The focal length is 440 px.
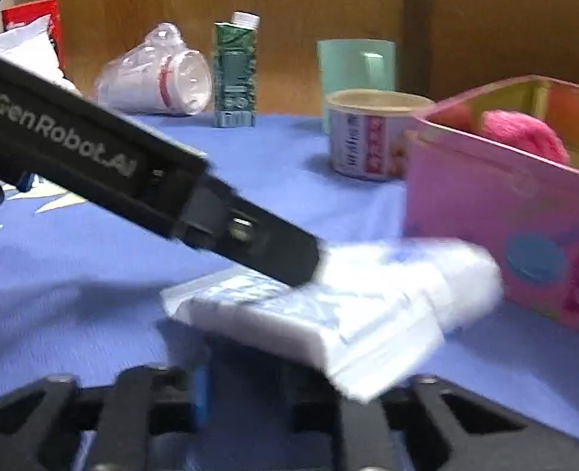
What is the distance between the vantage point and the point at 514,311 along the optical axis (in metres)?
0.183

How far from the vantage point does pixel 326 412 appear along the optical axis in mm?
82

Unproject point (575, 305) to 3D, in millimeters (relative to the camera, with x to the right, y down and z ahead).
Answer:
(125, 30, 164)

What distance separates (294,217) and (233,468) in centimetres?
16.7

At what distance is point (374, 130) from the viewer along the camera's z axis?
0.989ft

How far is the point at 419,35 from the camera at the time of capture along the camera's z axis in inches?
18.89

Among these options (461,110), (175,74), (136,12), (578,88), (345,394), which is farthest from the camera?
(136,12)

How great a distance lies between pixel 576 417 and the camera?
0.129 meters

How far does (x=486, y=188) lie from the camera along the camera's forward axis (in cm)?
18.0

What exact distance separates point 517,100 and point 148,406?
0.390 meters

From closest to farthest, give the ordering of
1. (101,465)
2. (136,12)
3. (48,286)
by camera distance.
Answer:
(101,465) < (48,286) < (136,12)

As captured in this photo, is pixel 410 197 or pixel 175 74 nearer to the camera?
pixel 410 197

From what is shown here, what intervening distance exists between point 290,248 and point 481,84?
450 millimetres

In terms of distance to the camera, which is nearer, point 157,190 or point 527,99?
point 157,190

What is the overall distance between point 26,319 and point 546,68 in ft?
1.783

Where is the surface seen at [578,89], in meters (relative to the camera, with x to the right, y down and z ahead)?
(0.293, -0.143, 0.361)

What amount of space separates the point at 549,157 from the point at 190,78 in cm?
44.1

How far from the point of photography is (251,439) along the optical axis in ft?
0.422

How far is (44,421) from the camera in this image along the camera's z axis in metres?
0.065

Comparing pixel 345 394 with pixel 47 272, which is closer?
pixel 345 394

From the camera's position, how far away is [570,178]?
149 mm

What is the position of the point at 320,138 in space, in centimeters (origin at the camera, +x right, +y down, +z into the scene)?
(3.0, -9.2, 42.0)

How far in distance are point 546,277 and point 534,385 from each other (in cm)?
5.0
